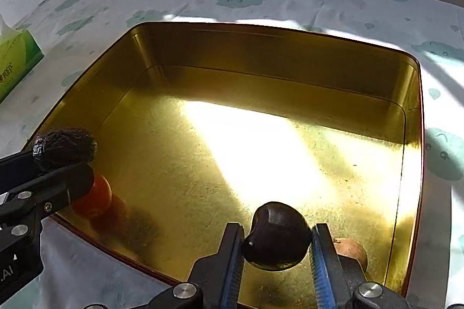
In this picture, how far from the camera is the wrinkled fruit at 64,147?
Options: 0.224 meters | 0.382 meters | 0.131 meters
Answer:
0.131 meters
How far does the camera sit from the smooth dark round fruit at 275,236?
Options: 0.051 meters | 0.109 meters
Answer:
0.109 meters
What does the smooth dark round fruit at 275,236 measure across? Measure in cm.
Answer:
2.3 centimeters
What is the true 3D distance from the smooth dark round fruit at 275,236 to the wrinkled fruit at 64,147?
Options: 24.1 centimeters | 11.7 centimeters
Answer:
11.7 centimeters
